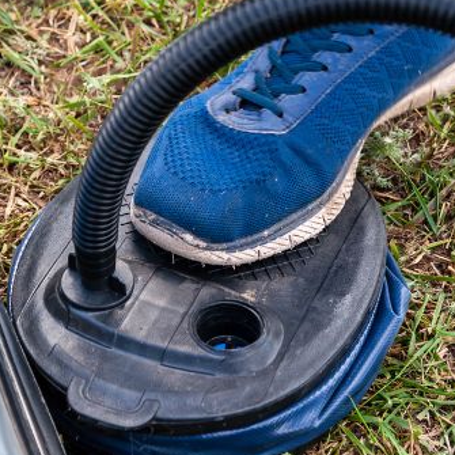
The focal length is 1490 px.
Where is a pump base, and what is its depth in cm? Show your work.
Position in the image: (204, 341)
Edge pixels: (33, 360), (399, 319)
Span in the image = sqrt((399 - 33)^2 + (360 - 319)^2) = 368 px
Physical span: about 19.8 cm
Depth = focal length * physical span / span in the image = 1490 * 19.8 / 368 = 80.2 cm
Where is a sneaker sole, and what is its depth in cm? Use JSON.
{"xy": [318, 207], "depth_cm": 86.1}
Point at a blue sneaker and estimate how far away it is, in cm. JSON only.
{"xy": [287, 135], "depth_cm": 86.0}
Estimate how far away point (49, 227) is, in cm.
84.8
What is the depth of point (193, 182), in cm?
83.4
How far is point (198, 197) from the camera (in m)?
0.830
